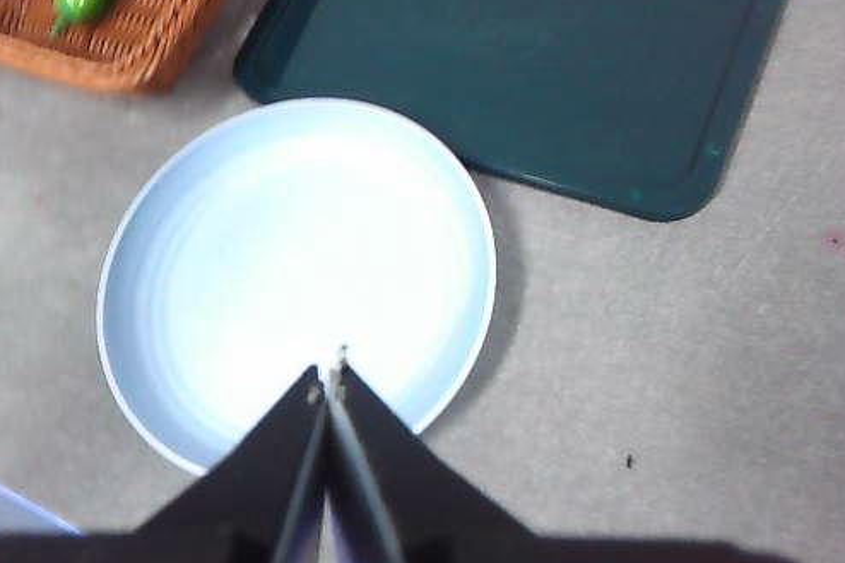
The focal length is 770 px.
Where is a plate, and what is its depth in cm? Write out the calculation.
Position in the image: (317, 228)
Endpoints: (96, 315), (491, 239)
Apparent size = √((491 − 96)² + (315 − 239)²) = 402 px
Physical size ≈ 19.7 cm
Depth = focal length × physical size ÷ apparent size = 770 × 19.7 ÷ 402 = 37.7 cm
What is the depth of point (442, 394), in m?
0.330
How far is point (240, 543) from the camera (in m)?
0.061
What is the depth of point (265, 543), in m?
0.074
